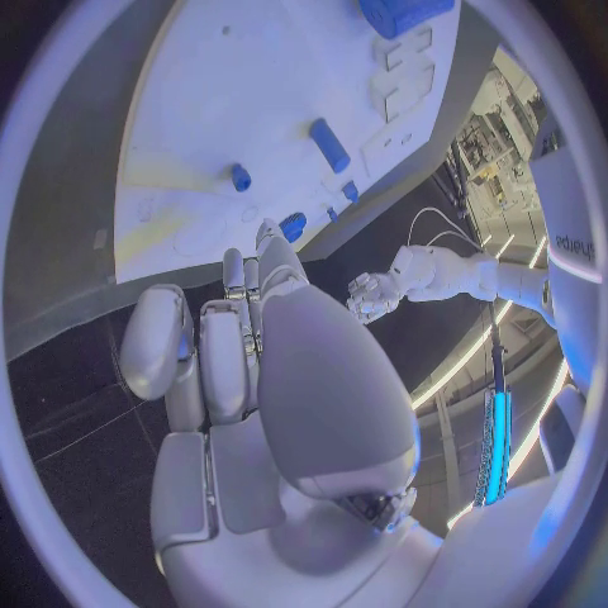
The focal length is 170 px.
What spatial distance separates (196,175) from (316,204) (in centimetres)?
21.0

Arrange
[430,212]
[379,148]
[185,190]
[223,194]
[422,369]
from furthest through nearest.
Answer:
[422,369] > [430,212] > [379,148] > [223,194] > [185,190]

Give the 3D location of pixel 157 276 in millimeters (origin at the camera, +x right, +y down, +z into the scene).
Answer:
(-188, -28, 184)

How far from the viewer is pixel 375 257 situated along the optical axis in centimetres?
68.1

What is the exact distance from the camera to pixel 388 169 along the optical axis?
0.930 ft

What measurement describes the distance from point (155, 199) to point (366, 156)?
26.1 centimetres

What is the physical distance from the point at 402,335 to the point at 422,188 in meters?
0.599

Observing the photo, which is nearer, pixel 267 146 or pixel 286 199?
pixel 267 146

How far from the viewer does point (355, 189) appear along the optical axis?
0.813ft

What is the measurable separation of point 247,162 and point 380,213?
672 millimetres

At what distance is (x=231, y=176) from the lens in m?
0.131

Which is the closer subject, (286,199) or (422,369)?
(286,199)

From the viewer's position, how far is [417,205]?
58.3cm

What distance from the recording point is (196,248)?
0.197 meters

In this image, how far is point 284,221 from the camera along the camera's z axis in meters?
0.266

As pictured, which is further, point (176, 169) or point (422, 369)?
point (422, 369)

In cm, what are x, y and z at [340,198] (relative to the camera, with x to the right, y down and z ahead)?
(8.1, -16.2, 30.2)

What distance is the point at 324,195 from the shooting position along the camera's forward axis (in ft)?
0.865

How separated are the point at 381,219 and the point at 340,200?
447mm

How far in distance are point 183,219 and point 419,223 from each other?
0.805 metres

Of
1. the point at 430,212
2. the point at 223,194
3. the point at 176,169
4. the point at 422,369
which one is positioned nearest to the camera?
the point at 176,169

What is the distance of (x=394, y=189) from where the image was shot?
44.4 cm

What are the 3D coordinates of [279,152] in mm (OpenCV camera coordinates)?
(-17, -112, 136)
